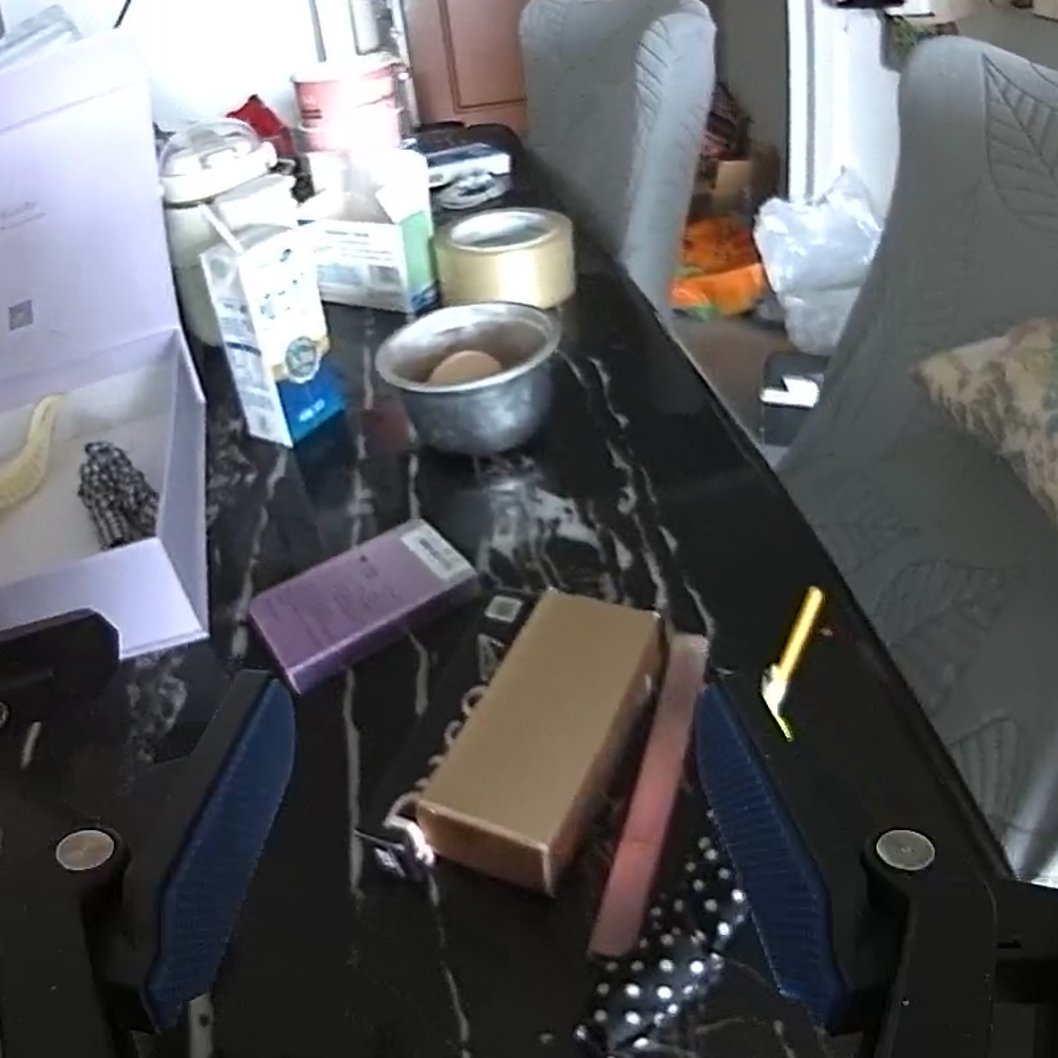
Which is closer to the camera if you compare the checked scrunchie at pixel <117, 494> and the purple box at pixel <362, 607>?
the purple box

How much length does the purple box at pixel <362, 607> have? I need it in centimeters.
9.3cm

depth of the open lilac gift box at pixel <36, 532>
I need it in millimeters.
422mm

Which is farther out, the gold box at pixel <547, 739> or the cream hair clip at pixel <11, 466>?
the cream hair clip

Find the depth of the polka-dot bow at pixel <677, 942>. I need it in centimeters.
19.2cm

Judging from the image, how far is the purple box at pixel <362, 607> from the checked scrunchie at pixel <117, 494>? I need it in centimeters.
17.8cm

